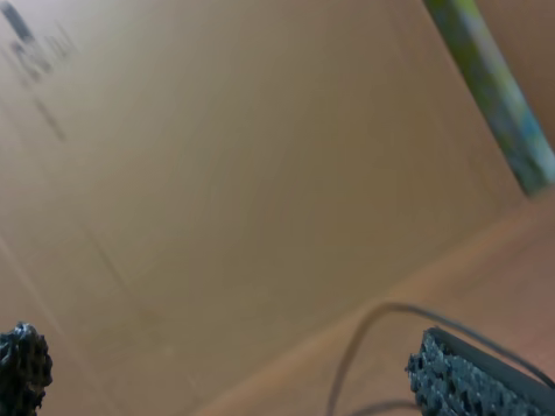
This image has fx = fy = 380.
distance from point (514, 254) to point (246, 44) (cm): 52.3
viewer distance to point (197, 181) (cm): 63.4
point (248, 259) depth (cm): 65.5
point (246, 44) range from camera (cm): 62.5
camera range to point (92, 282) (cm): 62.5
